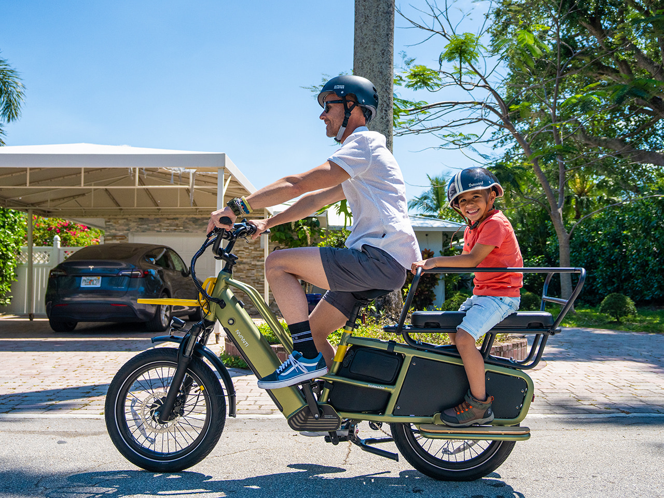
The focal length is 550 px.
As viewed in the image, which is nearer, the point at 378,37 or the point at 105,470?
the point at 105,470

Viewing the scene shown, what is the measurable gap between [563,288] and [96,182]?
11295 mm

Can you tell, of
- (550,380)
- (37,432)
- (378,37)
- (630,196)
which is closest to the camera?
(37,432)

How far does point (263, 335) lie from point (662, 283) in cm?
1559

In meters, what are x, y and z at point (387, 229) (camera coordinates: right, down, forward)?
(0.29, -0.10, 2.86)

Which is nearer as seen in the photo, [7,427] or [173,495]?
[173,495]

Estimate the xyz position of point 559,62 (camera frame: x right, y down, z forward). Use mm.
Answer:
(5086, -4170, 12188)

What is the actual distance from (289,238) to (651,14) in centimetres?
902

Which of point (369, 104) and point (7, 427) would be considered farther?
point (7, 427)

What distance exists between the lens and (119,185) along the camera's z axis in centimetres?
1316

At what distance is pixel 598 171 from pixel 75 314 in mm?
11709

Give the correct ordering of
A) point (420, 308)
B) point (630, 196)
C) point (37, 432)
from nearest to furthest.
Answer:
point (37, 432)
point (420, 308)
point (630, 196)

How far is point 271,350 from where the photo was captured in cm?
296

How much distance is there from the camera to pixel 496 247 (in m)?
3.00

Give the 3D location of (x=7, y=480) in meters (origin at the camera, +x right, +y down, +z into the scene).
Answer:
(-1.73, 1.23, 2.90)

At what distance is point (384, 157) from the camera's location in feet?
9.42

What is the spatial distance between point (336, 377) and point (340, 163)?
113 cm

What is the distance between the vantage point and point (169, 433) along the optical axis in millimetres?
3146

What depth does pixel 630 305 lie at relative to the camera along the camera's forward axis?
11953 mm

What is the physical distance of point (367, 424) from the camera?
164 inches

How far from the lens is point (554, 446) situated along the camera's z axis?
11.8 feet

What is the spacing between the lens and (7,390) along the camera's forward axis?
5121mm

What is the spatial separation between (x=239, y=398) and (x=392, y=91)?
4.37 meters
